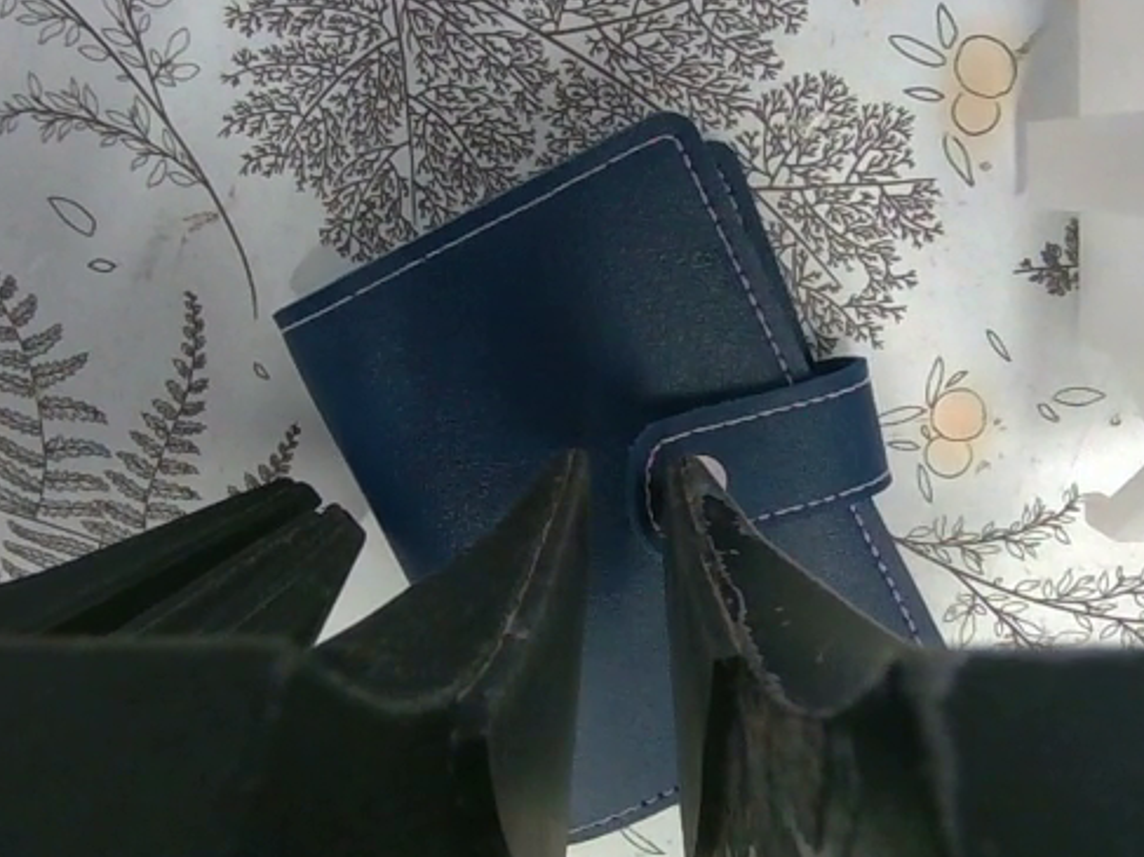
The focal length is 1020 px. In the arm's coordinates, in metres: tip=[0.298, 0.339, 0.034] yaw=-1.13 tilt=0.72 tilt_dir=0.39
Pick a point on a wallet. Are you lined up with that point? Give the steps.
Wallet: pixel (574, 325)
Going straight down, the gripper lands at: (623, 466)
Offset right in the image ≈ -0.007 m
Offset up in the image ≈ 0.022 m
Image right, in the arm's axes = (cos(yaw), sin(yaw)) = (cos(-1.13), sin(-1.13)) = (0.427, -0.904)
Image up, in the arm's axes = (-sin(yaw), cos(yaw)) = (0.904, 0.427)
Move = offset right * image right + offset up * image up = -0.007 * (0.427, -0.904) + 0.022 * (0.904, 0.427) = (0.017, 0.016) m
Goal = tip + move = (0.298, 0.339) + (0.017, 0.016) = (0.315, 0.355) m
Length of the move = sqrt(0.017^2 + 0.016^2) = 0.023 m
Lined up (within 0.02 m)? 0.023 >= 0.02, so no
